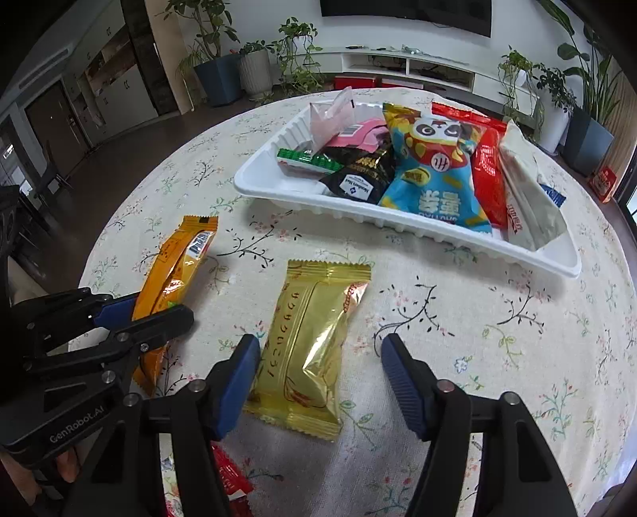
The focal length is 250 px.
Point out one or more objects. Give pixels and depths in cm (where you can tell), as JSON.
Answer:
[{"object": "white tray", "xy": [358, 217]}, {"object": "gold wrapped snack", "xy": [315, 342], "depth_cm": 10.7}, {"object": "red packet", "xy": [227, 477], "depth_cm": 8.4}]

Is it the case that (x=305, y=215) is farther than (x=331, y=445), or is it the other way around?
(x=305, y=215)

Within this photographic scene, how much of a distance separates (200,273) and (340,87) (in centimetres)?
211.2

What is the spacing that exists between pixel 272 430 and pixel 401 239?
140 mm

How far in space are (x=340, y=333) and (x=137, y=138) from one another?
11.059ft

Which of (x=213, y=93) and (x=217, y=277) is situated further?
(x=213, y=93)

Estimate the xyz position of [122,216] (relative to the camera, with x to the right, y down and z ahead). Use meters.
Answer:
(-0.241, -0.074, 0.222)

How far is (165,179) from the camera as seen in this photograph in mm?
248

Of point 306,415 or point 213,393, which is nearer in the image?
point 213,393

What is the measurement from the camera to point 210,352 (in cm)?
13.1

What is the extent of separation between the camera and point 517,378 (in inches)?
3.97

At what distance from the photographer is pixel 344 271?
0.131 metres

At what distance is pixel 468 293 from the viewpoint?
134 mm

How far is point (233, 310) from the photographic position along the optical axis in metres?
0.145

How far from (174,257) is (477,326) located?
7.30 inches

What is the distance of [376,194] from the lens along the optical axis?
160 mm

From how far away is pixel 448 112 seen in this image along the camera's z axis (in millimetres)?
163

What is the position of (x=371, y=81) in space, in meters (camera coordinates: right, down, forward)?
(0.411, -1.547, 1.441)
